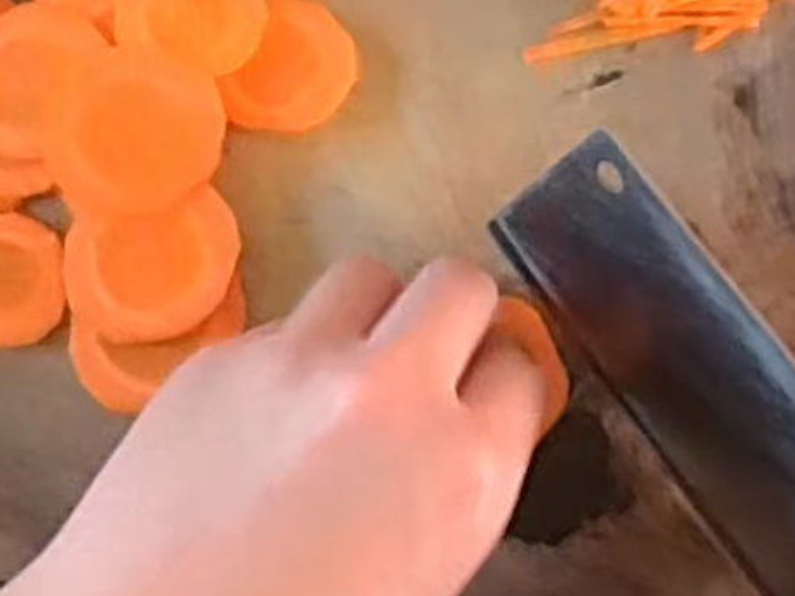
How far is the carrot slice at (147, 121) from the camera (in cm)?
34.2
